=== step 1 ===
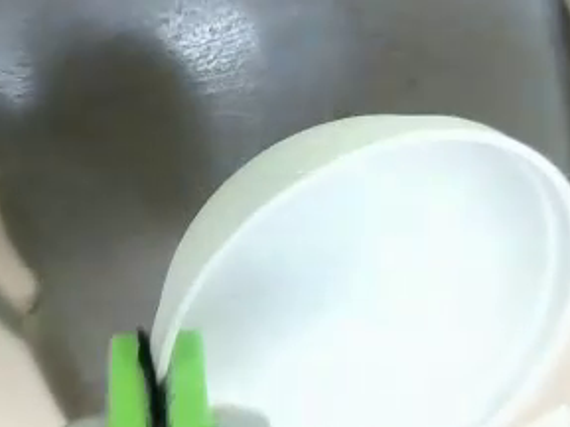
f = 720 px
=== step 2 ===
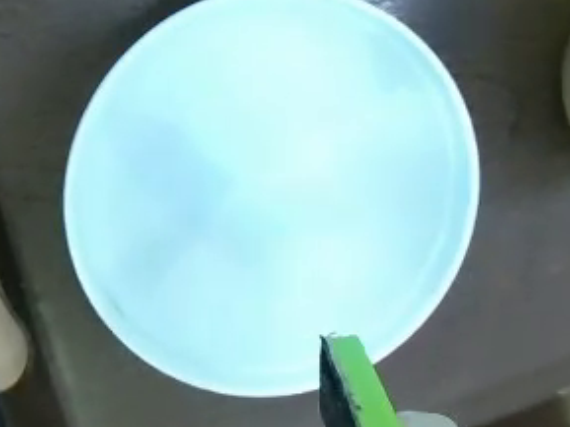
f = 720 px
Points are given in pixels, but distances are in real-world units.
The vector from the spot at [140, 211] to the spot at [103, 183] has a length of 0.5in.
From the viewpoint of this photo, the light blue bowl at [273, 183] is 7.9in away.
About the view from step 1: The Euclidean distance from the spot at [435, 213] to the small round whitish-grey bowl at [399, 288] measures 0.9in.
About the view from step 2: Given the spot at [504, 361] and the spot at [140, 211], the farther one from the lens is the spot at [504, 361].
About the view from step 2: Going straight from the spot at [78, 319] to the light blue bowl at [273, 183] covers 3.6in.
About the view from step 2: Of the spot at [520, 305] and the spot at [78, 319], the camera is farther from the spot at [520, 305].
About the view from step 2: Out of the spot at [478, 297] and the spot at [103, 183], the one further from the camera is the spot at [478, 297].
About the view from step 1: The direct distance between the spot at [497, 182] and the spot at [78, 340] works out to 11.6in.
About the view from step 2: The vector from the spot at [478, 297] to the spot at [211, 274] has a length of 5.0in.
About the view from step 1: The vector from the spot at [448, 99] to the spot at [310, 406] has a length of 10.9in.
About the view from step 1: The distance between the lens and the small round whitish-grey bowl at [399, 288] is 7.3in.
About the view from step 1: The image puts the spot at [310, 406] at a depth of 7.4in.
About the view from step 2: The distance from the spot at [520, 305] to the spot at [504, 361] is 1.0in.
